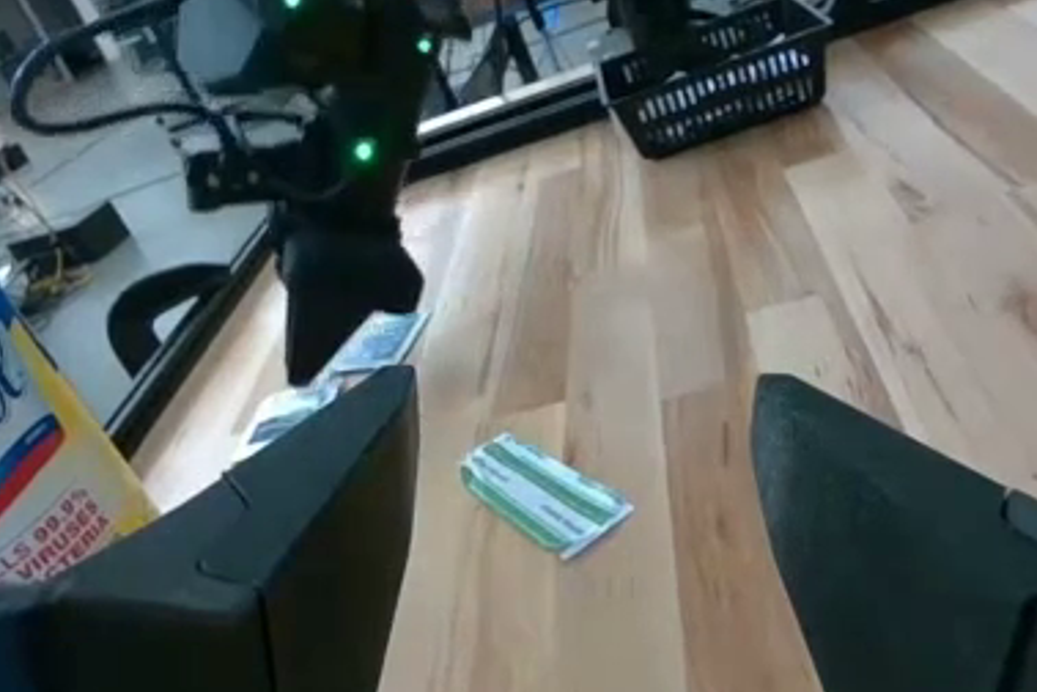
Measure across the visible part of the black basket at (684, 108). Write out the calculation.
Actual size ≈ 15.6 cm
Opposite edges: (618, 115), (827, 38)
Size in pixels = √((827 − 618)² + (115 − 38)²) = 223 px
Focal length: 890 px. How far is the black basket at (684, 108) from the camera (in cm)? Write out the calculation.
Depth = focal length × actual size / size in pixels = 890 × 15.6 / 223 = 62.3 cm
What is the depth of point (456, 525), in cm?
37.1
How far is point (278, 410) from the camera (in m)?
0.511
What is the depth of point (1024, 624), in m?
0.061
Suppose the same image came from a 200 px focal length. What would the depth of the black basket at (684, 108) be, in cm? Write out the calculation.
Depth = focal length × actual size / size in pixels = 200 × 15.6 / 223 = 14.0 cm
